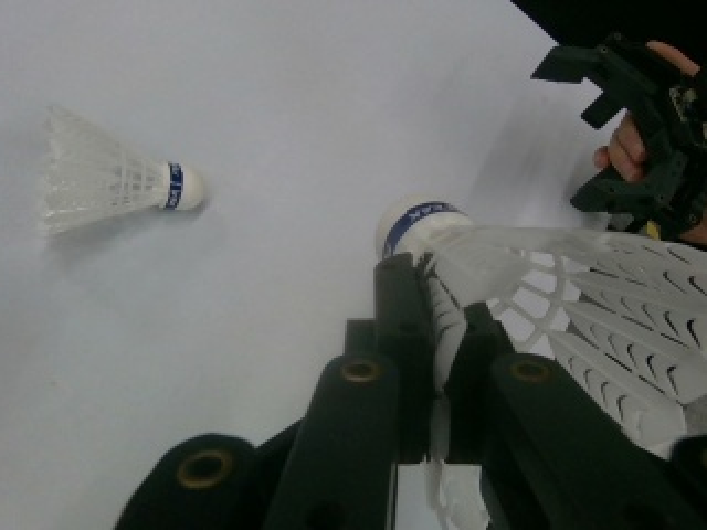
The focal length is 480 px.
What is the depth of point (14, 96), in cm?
26.1
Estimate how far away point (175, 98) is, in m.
0.30
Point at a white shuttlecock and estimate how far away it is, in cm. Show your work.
Position in the image: (107, 182)
Edges: (46, 169), (200, 180)
Size in pixels = sqrt((200 - 46)**2 + (180 - 169)**2) = 154 px
Real size ~ 7.4 cm
Depth = focal length * real size / size in pixels = 480 * 7.4 / 154 = 23.1 cm
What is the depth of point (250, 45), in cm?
33.4
